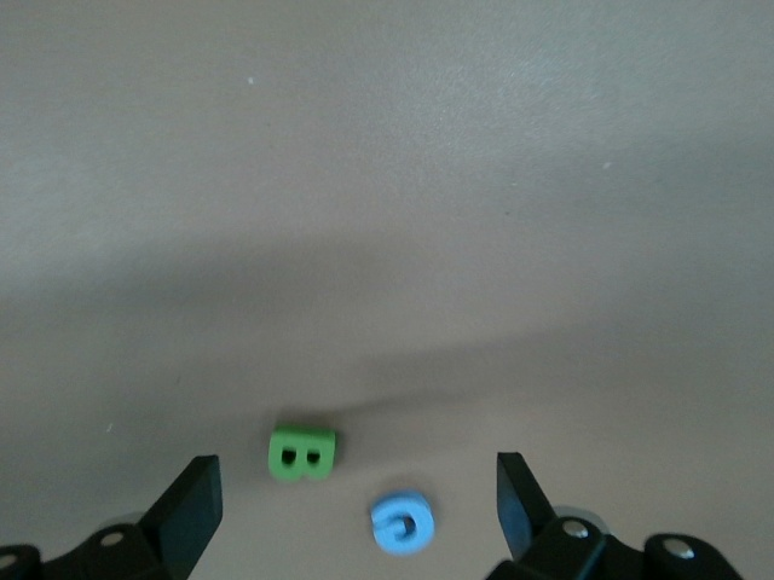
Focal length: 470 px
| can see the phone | No |
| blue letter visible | Yes |
